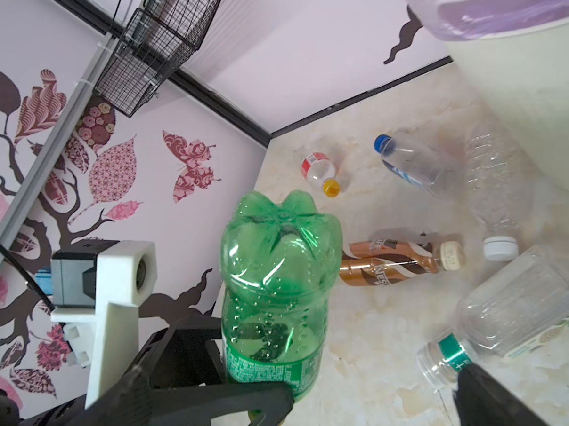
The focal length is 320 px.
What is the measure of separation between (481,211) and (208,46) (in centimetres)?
66.4

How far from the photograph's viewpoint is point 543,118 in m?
0.221

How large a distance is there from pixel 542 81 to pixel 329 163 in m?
0.432

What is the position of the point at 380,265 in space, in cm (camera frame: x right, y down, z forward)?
(12.7, 6.4, 41.1)

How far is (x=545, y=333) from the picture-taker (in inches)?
11.33

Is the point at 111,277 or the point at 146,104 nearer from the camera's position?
the point at 111,277

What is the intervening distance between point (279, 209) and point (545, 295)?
308 mm

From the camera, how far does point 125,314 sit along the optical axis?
0.199 meters

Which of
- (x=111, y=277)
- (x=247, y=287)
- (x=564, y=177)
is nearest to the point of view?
(x=247, y=287)

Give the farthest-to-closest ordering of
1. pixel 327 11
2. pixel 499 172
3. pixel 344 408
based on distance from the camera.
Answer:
pixel 327 11, pixel 344 408, pixel 499 172

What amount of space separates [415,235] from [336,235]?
337mm

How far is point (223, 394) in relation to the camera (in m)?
0.172

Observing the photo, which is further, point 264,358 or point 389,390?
point 389,390

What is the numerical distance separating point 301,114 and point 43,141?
575 millimetres

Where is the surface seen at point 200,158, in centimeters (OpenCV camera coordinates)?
(-22.9, -14.3, 88.9)

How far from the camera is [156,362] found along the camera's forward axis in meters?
0.206

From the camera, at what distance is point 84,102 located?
27.49 inches

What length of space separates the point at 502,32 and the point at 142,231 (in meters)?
0.787

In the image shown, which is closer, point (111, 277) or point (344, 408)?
point (111, 277)

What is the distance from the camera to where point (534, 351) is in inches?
11.67

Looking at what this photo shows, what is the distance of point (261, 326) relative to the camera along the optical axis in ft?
0.539

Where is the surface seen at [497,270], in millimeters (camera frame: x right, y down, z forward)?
(243, 61, 347)

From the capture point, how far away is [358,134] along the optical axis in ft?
2.098
